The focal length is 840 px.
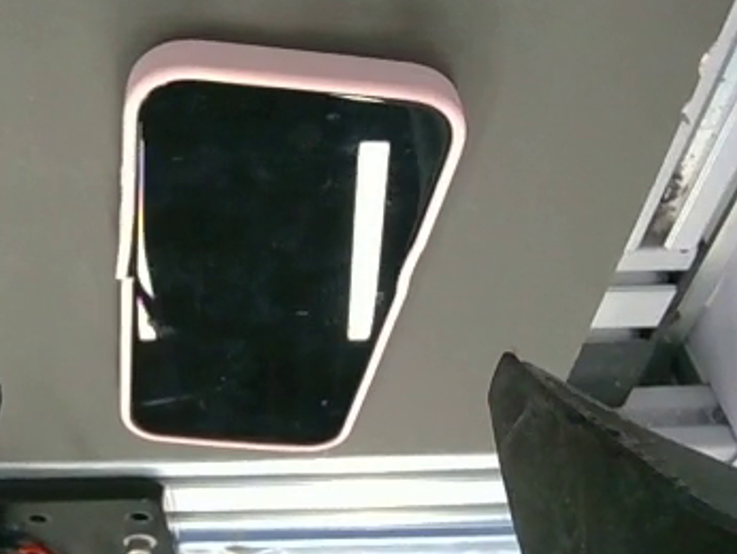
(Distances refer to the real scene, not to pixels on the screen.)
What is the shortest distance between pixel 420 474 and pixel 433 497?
0.018 m

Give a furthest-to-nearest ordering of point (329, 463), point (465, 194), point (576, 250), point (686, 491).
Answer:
point (329, 463) > point (576, 250) > point (465, 194) > point (686, 491)

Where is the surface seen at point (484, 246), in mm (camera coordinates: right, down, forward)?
(31, -9, 236)

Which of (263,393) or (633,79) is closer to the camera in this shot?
(633,79)

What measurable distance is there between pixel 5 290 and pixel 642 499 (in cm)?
19.0

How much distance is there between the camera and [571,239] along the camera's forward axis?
0.238 metres

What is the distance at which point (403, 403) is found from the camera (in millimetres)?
295

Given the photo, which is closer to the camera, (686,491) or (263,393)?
(686,491)

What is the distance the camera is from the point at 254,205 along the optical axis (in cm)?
19.9

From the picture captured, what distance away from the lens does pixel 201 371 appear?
9.80 inches

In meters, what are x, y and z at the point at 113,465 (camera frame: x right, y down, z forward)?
(-0.097, 0.072, 0.311)

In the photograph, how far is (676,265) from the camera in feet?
0.914

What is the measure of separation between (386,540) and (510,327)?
0.148 metres

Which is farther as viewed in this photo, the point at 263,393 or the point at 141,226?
the point at 263,393

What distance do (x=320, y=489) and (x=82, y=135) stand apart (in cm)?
18.7

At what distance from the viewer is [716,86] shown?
0.725 ft

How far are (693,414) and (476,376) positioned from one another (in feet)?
0.343

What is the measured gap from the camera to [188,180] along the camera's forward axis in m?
0.190

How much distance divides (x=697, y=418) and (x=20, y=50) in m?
0.280

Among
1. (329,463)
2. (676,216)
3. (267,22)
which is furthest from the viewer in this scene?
(329,463)

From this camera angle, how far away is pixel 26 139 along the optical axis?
191mm

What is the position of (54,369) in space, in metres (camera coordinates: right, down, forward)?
(-0.102, 0.030, 0.261)

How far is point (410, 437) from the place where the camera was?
12.33 inches
